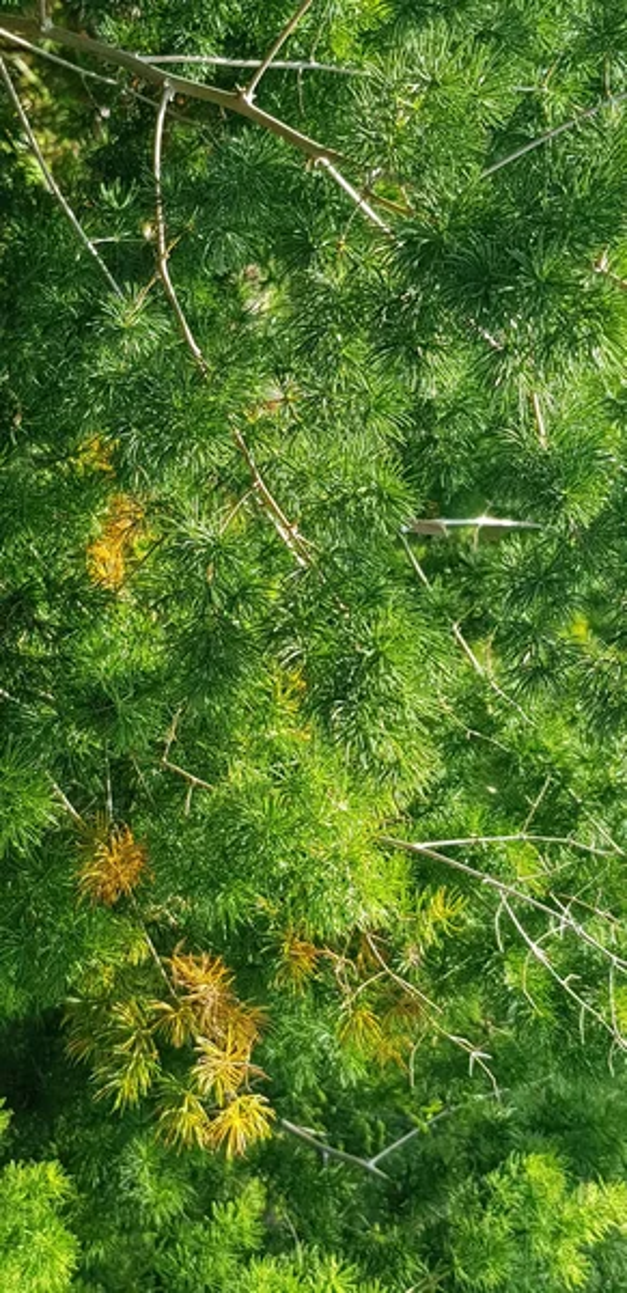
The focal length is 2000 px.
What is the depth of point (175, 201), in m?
1.410
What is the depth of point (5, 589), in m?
1.511
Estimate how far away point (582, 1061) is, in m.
1.680
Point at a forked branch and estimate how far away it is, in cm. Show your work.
Position in the image: (201, 358)
Endpoints: (166, 82), (300, 565)
Size in the image = sqrt((300 - 166)^2 + (565 - 82)^2) = 501 px
Real size: about 32.0 cm
Distance = focal length * real size / size in the image = 2000 * 32.0 / 501 = 127.7 cm
